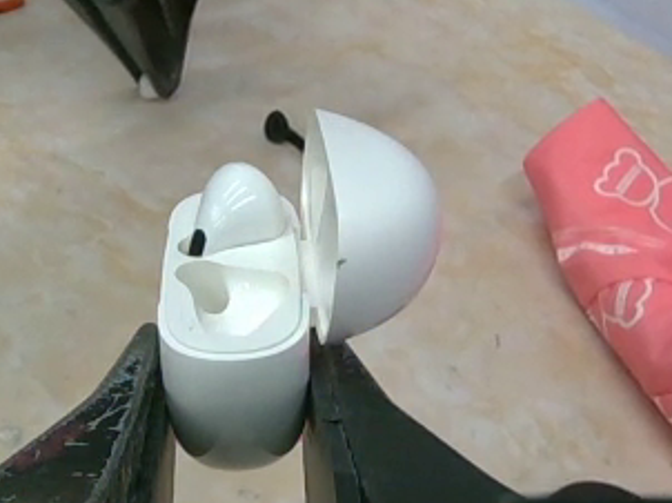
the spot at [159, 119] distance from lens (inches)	18
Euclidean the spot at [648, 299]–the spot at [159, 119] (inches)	10
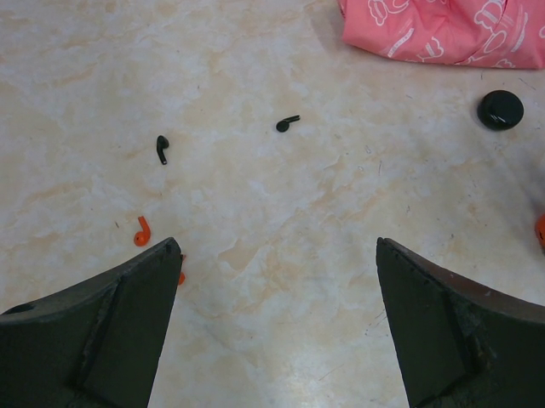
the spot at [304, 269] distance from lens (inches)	14
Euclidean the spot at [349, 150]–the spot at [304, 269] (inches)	6
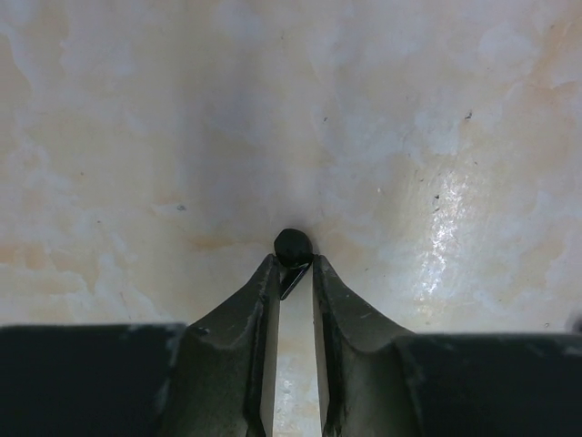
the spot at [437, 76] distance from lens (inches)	5
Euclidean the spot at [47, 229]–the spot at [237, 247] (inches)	3
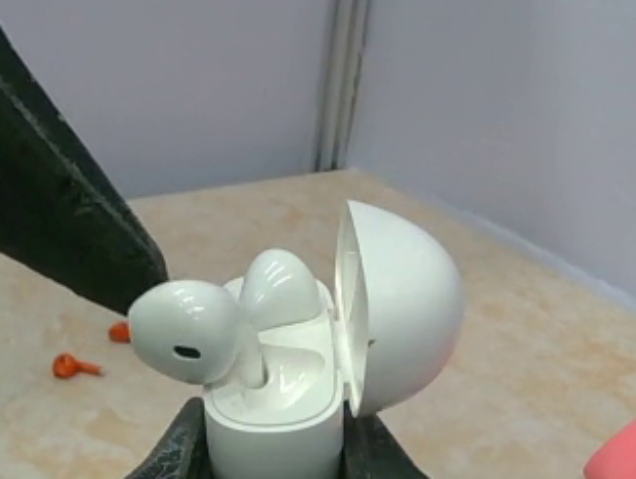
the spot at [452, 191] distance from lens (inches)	35
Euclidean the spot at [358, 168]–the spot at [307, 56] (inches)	6
